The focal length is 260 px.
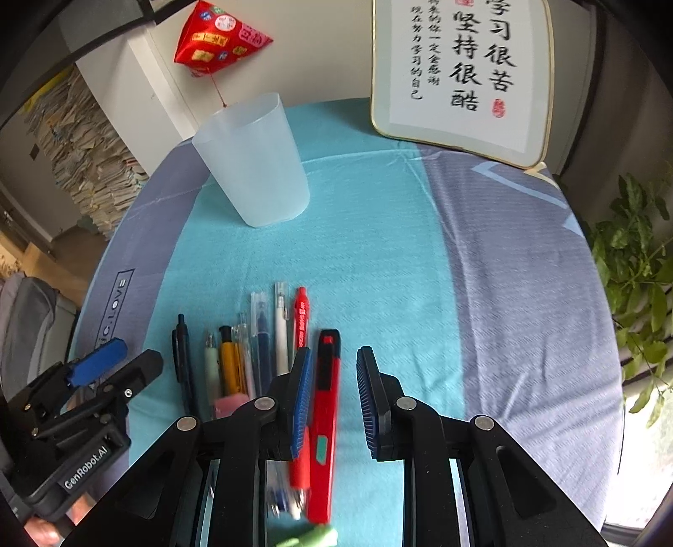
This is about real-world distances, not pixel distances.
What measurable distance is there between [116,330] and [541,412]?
0.370 metres

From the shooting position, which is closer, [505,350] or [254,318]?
[505,350]

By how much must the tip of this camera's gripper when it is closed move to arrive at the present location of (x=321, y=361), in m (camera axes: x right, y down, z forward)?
(-0.008, 0.006, 0.015)

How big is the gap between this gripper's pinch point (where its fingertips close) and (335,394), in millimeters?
24

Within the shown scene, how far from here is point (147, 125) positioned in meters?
0.474

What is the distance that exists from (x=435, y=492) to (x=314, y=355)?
0.120 metres

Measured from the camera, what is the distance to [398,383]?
3.65 inches

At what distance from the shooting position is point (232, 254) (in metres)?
0.210

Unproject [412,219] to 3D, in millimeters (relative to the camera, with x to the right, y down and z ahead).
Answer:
(60, -54, 192)

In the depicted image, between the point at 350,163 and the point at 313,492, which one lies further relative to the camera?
the point at 350,163

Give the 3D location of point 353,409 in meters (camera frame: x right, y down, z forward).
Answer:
(0.010, 0.069, 0.136)

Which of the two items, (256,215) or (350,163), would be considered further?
(350,163)

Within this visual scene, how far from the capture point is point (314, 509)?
0.104 metres

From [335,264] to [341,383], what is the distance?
8.3cm

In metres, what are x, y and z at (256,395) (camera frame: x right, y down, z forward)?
(-0.048, 0.066, 0.145)

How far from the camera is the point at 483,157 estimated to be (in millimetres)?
212

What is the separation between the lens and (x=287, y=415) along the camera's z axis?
0.241ft

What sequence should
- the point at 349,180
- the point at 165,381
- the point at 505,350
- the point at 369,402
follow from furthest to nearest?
the point at 349,180 → the point at 165,381 → the point at 505,350 → the point at 369,402

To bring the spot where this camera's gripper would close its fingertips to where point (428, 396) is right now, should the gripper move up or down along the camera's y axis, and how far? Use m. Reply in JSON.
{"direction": "down", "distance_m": 0.026}

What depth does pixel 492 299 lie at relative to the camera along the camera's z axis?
0.492 ft

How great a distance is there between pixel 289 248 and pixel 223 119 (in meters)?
0.125

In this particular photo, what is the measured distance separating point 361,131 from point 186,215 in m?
0.224

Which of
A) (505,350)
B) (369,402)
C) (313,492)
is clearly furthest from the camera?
(505,350)

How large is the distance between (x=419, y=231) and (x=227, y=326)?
0.157m

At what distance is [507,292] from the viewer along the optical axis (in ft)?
0.491

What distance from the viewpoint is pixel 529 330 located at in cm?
13.4

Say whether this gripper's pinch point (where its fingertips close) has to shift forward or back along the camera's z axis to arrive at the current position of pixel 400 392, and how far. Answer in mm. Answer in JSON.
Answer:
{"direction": "back", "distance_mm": 42}
